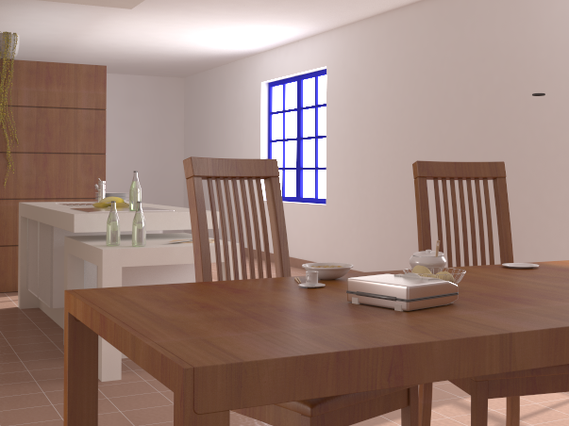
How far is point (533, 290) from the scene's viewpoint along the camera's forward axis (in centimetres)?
196

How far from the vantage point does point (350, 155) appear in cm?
812

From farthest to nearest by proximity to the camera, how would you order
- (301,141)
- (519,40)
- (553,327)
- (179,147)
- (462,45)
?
1. (179,147)
2. (301,141)
3. (462,45)
4. (519,40)
5. (553,327)

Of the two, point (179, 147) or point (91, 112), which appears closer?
point (91, 112)

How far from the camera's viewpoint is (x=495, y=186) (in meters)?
2.84

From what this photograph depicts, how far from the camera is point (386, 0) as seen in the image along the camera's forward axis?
6.96 m

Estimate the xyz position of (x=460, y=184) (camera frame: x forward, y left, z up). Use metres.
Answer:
(2.81, -0.60, 0.10)

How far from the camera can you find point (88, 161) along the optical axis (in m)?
7.59

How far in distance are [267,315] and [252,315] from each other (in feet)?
0.10

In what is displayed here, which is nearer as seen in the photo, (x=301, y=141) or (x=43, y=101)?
(x=43, y=101)

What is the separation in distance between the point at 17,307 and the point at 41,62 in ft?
7.22

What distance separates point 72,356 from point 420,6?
564cm

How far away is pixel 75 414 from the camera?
1995 millimetres

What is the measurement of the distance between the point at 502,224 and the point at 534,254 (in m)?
3.13

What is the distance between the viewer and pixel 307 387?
4.20 ft

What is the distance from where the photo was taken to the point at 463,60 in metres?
6.44

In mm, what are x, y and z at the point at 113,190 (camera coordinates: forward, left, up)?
(12443, 2495, 332)

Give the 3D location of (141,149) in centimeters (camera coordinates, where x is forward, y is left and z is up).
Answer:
(1258, 213, 95)

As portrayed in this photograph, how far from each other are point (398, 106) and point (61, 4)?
308 centimetres

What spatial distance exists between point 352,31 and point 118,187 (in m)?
5.58

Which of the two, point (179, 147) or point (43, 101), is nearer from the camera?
point (43, 101)

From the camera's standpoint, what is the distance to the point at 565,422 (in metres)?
3.42

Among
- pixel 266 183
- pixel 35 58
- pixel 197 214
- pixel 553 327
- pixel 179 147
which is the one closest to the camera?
pixel 553 327
